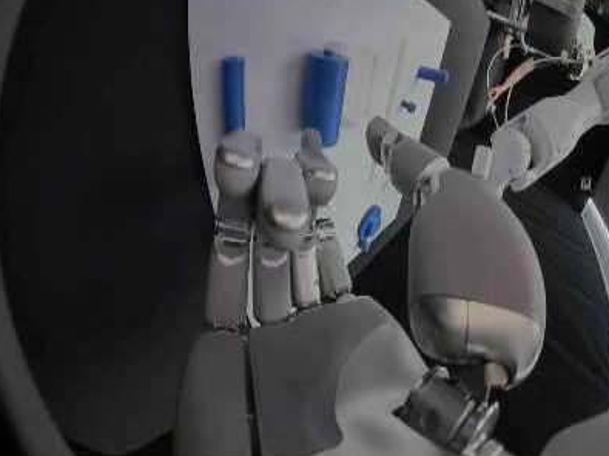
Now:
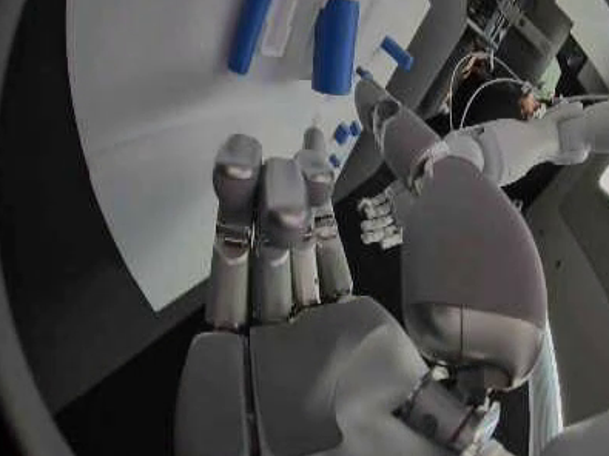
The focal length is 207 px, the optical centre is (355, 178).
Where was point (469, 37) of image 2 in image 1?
[496, 30]
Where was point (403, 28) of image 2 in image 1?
[432, 53]
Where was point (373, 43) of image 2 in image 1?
[411, 77]
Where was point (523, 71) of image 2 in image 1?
[557, 41]
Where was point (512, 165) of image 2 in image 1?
[560, 142]
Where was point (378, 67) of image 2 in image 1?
[418, 94]
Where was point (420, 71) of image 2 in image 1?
[457, 82]
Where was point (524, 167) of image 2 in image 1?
[572, 140]
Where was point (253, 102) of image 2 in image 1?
[329, 149]
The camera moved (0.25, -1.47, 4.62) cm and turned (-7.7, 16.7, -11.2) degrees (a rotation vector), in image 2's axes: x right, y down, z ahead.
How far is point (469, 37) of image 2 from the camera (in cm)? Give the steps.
Same point in image 1: (496, 30)
Lens distortion: too large to triangulate
Depth by eye: about 106.9 cm
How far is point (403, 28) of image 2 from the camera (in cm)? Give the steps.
Same point in image 1: (432, 53)
Lens distortion: too large to triangulate
Depth by eye: about 25.8 cm
